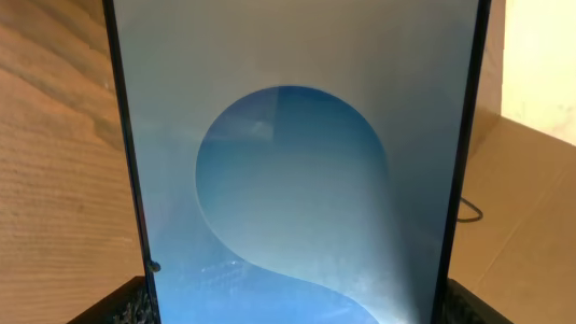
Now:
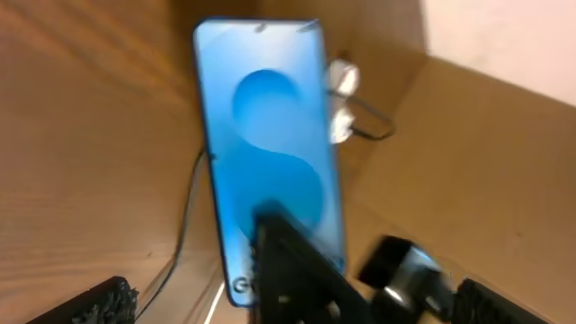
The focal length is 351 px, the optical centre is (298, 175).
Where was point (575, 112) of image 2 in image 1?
out of view
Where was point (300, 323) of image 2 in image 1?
out of view
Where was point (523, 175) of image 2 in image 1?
out of view
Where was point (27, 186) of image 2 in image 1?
hidden
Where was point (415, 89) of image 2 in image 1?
[484, 151]
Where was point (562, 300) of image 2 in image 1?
out of view
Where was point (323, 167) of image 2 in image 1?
hidden
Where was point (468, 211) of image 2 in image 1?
[540, 284]
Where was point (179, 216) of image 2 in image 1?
hidden
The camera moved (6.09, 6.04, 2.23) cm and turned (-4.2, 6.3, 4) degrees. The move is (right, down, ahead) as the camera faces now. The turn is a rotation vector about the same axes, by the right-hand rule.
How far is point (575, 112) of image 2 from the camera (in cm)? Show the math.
In image 1: out of view, so can't triangulate
Depth by eye ≈ 71.6 cm
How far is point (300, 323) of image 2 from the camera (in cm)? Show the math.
In image 1: out of view, so can't triangulate
Depth by eye ≈ 18.3 cm
